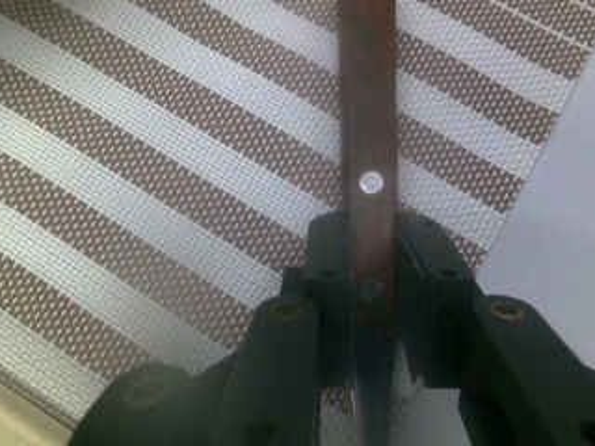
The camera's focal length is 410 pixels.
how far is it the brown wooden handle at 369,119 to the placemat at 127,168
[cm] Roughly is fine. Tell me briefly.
approx 7 cm

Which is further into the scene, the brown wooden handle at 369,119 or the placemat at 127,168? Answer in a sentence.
The placemat is farther.

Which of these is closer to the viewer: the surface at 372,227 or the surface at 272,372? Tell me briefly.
Closer: the surface at 272,372

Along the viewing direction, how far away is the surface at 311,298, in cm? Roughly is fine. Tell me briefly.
7 cm, roughly.

